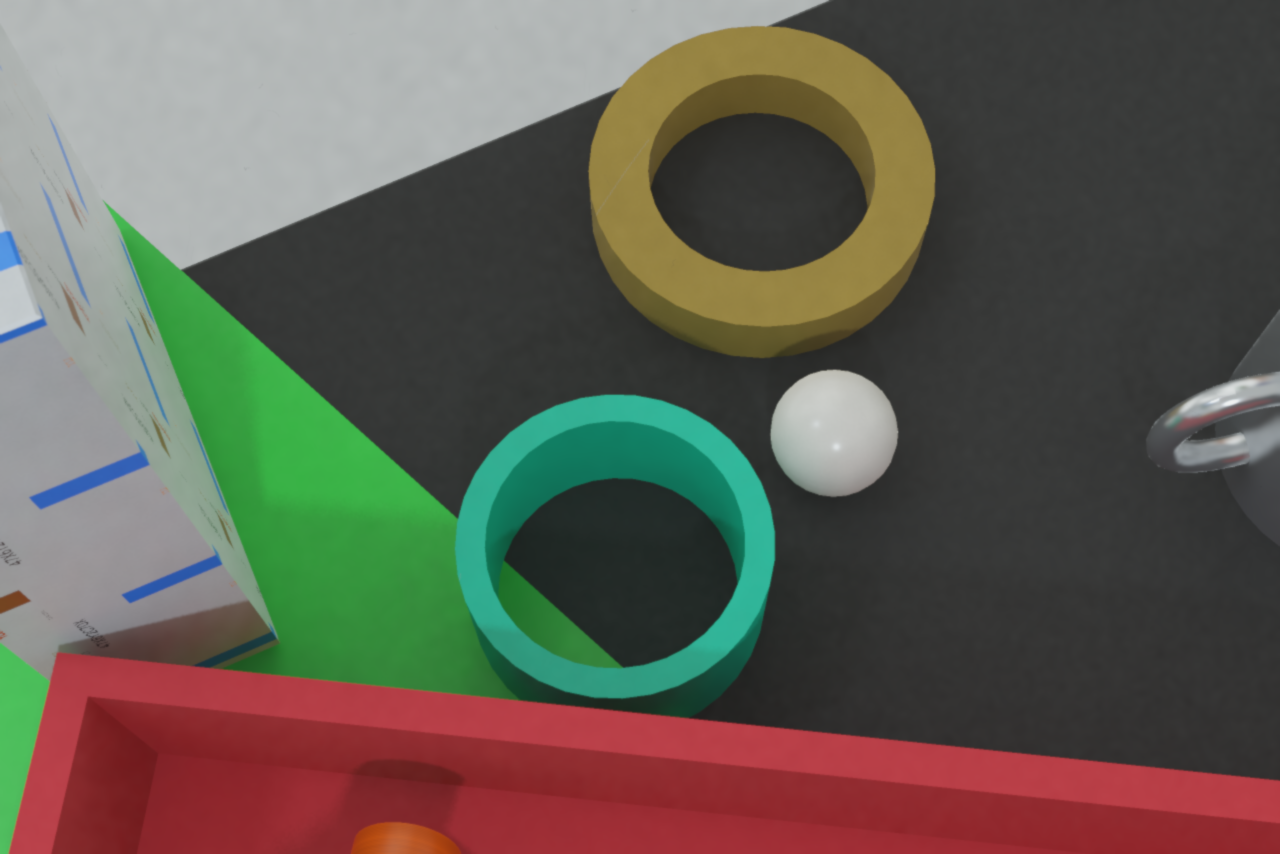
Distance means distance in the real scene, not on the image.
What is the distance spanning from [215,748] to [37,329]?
0.211 meters

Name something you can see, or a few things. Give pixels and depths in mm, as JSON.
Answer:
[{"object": "ball", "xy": [834, 433], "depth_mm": 535}]

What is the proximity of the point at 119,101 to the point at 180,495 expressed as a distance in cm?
101.2

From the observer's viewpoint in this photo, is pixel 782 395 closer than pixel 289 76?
Yes

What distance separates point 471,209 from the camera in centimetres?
60.9

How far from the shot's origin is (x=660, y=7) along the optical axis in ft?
4.607

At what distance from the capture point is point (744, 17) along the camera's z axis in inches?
55.12

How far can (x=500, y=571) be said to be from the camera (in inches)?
21.95

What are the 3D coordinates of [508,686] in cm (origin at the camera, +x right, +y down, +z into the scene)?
(-4.0, 8.0, 53.9)

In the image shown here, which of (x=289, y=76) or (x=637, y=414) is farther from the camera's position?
(x=289, y=76)

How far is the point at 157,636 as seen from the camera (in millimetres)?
500

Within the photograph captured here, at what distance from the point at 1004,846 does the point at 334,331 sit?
0.272 meters

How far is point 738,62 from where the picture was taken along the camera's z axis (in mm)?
603

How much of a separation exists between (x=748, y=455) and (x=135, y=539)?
21.1cm

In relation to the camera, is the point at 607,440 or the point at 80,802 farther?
the point at 607,440

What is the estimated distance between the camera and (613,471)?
565mm

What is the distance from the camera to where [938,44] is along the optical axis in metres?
0.634

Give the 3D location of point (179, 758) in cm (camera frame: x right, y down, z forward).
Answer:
(-14.0, 10.1, 53.3)
